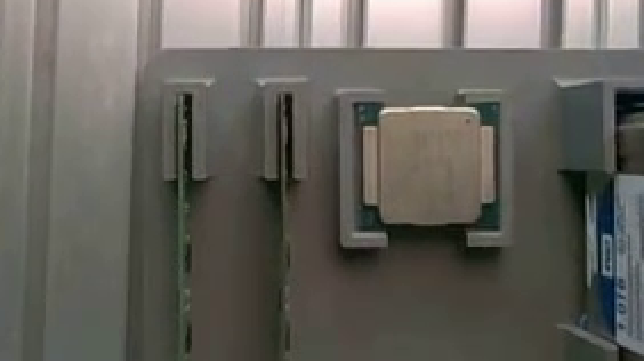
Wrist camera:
**Edge to edge, how wide is the square silver processor @ (430, 147) (metres)?**
0.042 meters

**Based on this photo, what's the distance between the grey plastic holder tray @ (419, 330) and the square silver processor @ (430, 147) (metres)?**
0.071 meters

